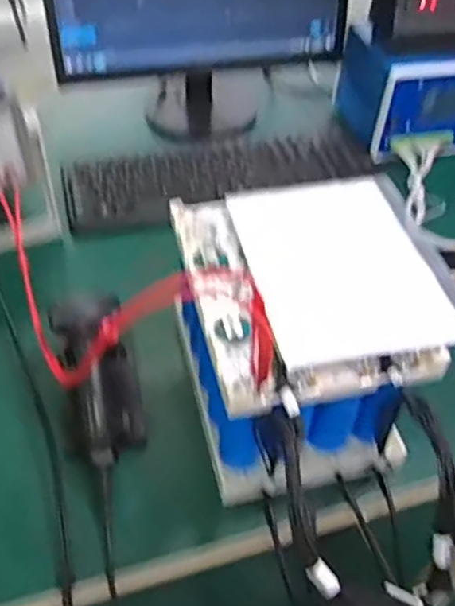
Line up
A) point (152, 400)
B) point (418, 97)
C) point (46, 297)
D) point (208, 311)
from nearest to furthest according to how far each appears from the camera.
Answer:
point (208, 311), point (152, 400), point (46, 297), point (418, 97)

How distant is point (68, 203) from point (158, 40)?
28.8 centimetres

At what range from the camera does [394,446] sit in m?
0.588

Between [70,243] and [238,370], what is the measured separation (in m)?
0.409

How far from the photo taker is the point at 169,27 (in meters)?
0.909

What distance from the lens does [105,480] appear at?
0.548 metres

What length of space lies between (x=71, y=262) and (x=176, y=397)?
9.96 inches

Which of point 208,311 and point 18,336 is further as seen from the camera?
point 18,336

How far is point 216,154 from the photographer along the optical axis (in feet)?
2.955

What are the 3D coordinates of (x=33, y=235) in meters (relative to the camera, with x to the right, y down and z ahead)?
(-0.239, -0.082, 0.764)

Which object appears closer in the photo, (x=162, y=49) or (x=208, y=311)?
(x=208, y=311)

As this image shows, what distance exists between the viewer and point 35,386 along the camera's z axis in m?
0.589

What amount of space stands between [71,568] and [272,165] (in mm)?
595

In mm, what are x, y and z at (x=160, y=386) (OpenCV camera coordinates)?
(-71, 89, 660)

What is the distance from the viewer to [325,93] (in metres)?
1.089

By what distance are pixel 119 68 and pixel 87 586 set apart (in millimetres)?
707

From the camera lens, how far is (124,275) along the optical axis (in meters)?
0.798

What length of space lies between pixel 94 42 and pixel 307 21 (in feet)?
1.036

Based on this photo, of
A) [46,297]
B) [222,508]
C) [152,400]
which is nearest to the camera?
[222,508]

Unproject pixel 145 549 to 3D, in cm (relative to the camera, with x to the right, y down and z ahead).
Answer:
(-7.1, 21.3, 54.1)

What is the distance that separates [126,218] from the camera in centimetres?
82.0

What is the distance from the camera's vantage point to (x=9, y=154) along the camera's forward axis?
2.278ft

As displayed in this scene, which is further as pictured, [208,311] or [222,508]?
[222,508]
